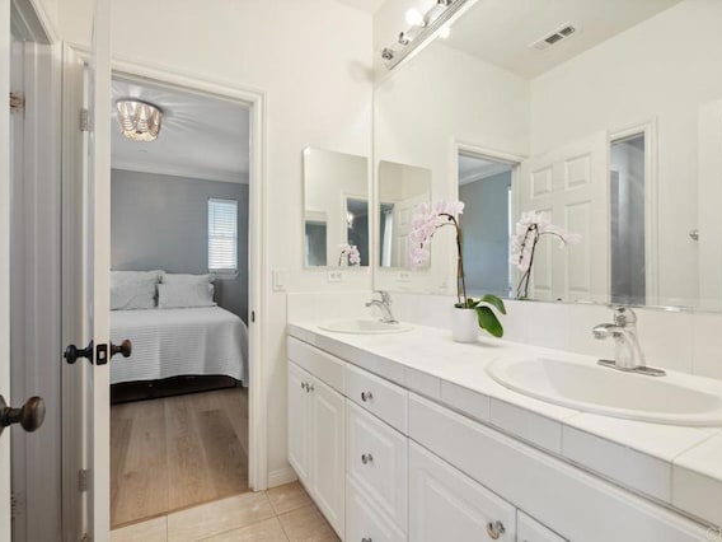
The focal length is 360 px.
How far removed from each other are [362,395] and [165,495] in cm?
138

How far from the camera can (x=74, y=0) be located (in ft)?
4.97

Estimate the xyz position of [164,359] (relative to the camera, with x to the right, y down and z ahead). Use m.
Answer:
(-1.78, 0.80, 3.24)

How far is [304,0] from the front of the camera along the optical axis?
6.65ft

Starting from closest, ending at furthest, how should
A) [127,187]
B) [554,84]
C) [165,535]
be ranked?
[554,84] → [165,535] → [127,187]

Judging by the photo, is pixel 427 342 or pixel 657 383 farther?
pixel 427 342

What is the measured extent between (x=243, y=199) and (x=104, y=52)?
4583 millimetres

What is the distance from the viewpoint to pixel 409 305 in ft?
6.40

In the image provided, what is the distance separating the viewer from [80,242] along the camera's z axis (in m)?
1.48

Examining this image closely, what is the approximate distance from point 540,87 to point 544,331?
93 centimetres

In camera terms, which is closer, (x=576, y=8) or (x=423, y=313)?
(x=576, y=8)

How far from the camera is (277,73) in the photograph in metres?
1.96

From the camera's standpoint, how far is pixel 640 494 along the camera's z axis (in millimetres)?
546

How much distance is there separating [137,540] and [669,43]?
2.63m

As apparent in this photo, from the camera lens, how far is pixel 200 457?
2222 mm

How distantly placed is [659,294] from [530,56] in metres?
1.00

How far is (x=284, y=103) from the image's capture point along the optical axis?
1967mm

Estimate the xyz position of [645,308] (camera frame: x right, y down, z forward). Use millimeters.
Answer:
(819, 108, 1031)

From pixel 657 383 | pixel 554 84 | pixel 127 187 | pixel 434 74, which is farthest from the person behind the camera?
pixel 127 187

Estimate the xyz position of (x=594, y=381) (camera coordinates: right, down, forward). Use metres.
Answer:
(0.65, 0.31, 1.00)

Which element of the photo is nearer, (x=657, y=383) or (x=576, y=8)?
(x=657, y=383)

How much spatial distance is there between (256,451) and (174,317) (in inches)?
89.4

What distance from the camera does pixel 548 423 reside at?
0.66 meters
